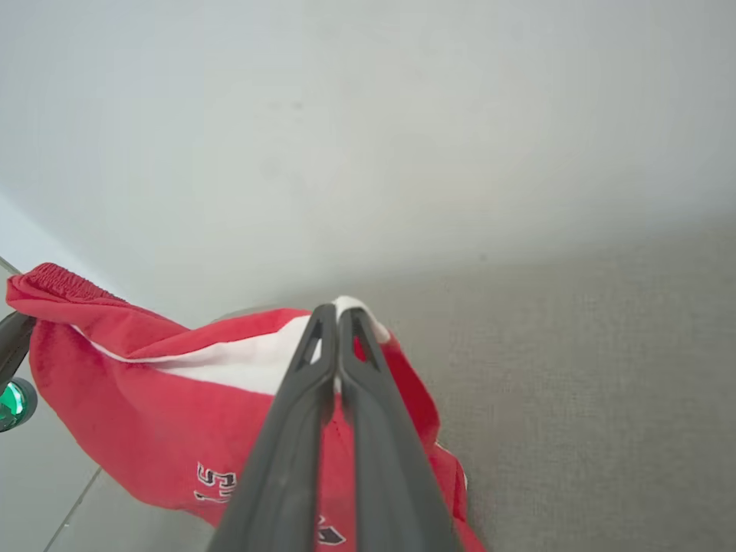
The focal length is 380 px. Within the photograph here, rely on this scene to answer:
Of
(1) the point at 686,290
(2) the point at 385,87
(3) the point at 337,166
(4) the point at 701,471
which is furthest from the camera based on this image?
(3) the point at 337,166

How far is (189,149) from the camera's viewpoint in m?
0.650

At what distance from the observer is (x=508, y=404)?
0.313 metres

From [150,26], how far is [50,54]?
0.669 feet

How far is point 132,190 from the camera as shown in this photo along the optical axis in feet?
2.483

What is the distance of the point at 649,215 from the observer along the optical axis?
0.510m

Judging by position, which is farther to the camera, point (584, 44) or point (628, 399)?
point (584, 44)

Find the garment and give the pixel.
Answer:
(168, 414)

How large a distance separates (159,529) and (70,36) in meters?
0.694

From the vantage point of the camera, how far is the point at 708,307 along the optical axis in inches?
11.84

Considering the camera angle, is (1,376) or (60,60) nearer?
(1,376)

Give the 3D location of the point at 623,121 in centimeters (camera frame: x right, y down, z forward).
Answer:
(29.6, -17.9, 45.3)

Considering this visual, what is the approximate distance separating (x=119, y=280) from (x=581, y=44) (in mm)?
1118

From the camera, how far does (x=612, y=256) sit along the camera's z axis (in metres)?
0.392

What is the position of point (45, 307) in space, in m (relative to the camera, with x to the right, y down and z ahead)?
(-0.198, 0.019, 0.217)

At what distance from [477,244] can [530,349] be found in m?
0.297

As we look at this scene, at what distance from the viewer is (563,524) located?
23.4 cm

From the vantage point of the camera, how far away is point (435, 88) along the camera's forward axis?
48.7 centimetres
